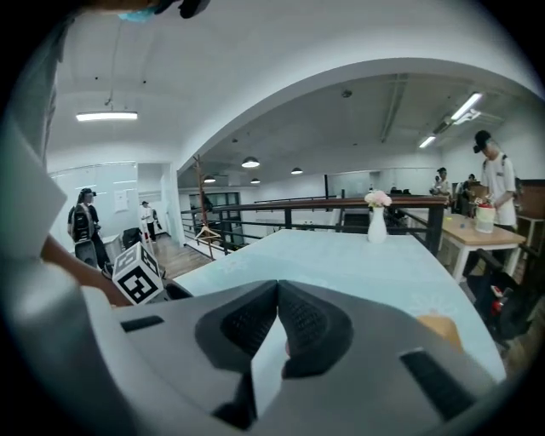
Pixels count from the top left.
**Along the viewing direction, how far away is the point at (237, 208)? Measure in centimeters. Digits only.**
167.9

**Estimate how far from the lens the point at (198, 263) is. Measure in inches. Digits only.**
82.2

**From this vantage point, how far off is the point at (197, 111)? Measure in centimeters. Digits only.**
203.0

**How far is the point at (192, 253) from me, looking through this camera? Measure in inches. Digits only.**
101.0

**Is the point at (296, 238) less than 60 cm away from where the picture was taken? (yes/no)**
No.

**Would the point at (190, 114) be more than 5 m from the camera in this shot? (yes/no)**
No.

